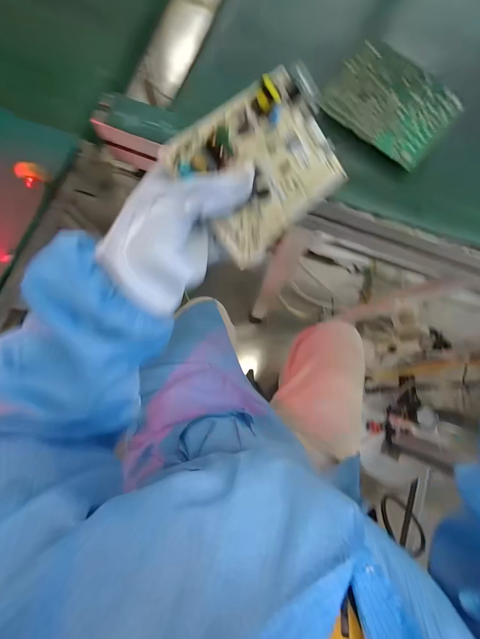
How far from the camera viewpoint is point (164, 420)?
461 millimetres

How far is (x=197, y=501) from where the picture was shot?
0.642 feet

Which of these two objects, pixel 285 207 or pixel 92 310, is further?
pixel 285 207

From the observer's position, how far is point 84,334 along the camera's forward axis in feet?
0.619

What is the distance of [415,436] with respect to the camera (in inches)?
21.26

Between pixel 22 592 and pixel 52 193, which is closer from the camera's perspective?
pixel 22 592

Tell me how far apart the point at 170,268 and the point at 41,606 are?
18.9 cm

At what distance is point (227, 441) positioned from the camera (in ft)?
1.211

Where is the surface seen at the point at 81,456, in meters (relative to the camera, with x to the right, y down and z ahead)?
(-0.132, 0.115, 0.234)

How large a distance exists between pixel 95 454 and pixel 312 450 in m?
0.339

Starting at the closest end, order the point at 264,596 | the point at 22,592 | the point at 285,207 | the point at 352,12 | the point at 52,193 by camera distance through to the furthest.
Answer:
the point at 22,592 < the point at 264,596 < the point at 285,207 < the point at 52,193 < the point at 352,12

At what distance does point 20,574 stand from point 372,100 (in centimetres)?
49.3

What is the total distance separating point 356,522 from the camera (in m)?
0.214

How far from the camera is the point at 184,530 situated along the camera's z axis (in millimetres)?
178

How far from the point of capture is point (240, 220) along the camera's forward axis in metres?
0.226

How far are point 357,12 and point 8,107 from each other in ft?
1.829

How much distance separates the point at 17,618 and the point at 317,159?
1.123ft

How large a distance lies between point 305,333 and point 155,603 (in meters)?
0.531

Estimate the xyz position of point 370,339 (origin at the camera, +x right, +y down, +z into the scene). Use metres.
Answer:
(0.472, 0.073, 1.010)

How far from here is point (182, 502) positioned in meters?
0.192

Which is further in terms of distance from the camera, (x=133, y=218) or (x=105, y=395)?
(x=105, y=395)

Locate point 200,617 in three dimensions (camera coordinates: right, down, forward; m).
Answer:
(-0.020, 0.153, 0.143)

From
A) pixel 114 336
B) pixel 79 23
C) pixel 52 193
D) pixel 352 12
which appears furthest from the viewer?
pixel 352 12
